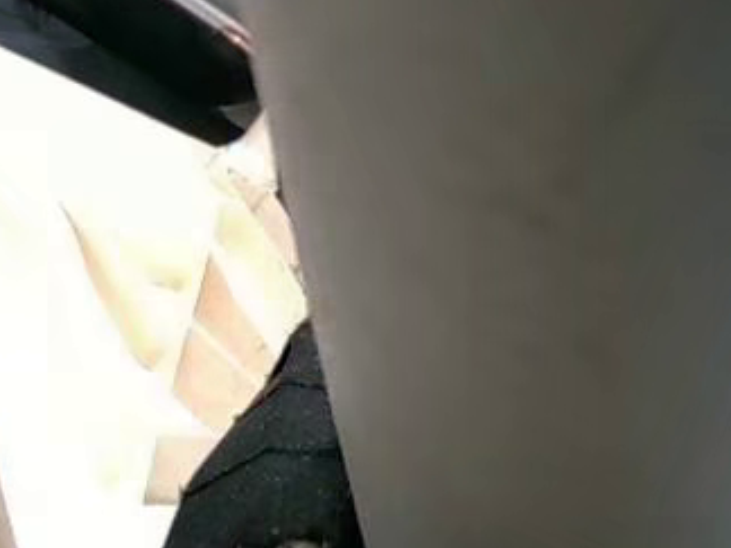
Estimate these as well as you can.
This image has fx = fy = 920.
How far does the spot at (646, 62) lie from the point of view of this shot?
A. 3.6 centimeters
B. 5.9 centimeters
A
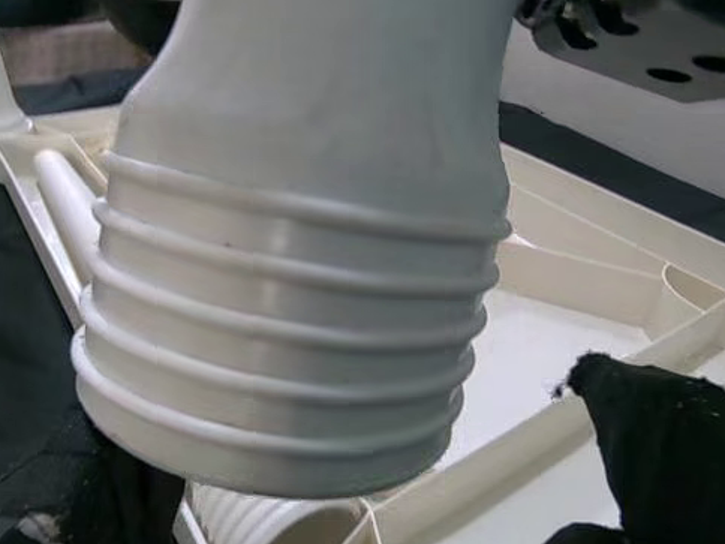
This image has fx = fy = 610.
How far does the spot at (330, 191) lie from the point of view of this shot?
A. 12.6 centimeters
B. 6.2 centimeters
B
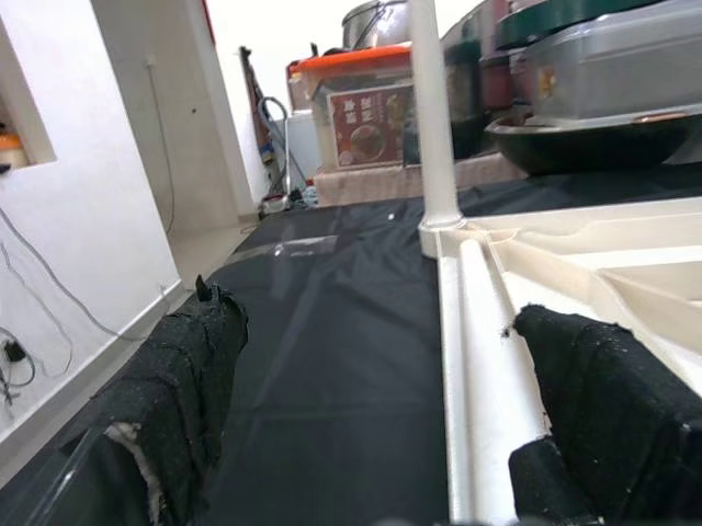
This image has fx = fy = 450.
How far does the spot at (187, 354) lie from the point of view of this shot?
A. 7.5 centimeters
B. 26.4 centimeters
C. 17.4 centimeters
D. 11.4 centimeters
A
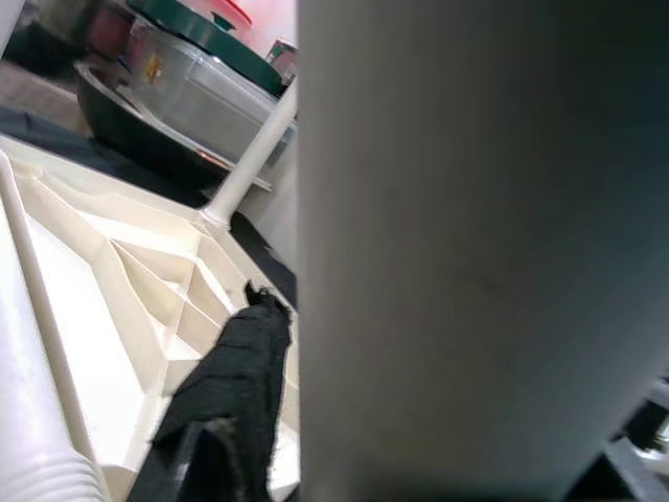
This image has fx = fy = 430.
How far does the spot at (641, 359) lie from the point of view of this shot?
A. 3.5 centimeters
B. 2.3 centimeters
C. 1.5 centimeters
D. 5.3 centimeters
D
